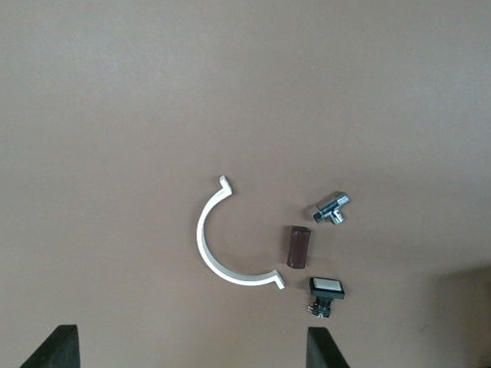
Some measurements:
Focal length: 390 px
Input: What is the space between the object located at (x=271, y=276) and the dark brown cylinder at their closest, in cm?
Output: 2.0
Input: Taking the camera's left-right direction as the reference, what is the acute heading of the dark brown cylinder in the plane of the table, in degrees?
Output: 83
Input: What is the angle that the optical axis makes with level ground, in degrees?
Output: 79
